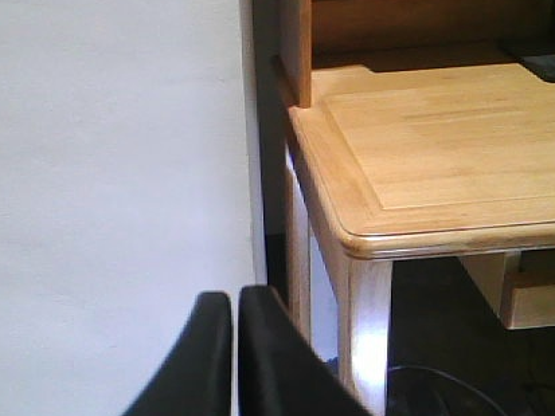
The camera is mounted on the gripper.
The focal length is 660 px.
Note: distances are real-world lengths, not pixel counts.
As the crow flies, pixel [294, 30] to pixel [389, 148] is 19.7 cm.
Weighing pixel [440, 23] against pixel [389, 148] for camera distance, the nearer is pixel [389, 148].
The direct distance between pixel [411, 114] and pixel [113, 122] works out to 34.9 cm.
